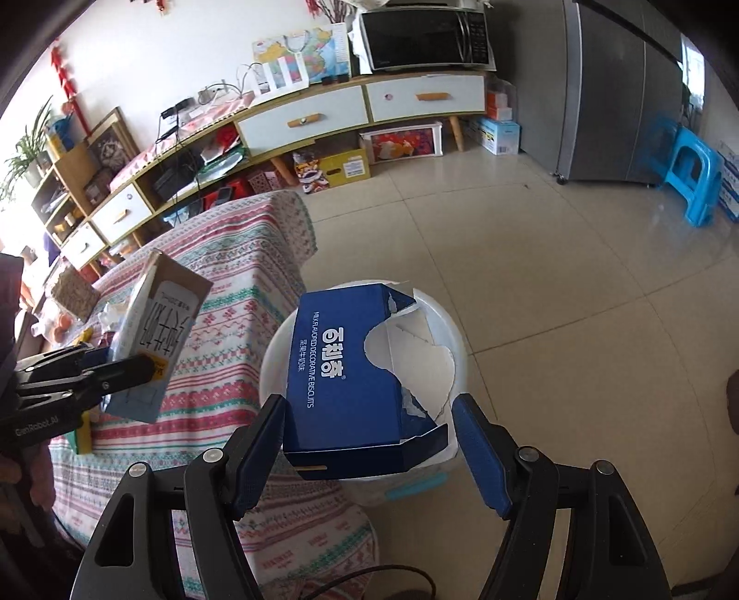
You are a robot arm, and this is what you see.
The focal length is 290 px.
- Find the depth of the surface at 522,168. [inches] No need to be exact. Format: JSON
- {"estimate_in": 37}
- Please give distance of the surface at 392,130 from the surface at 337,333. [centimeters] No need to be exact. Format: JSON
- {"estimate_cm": 114}
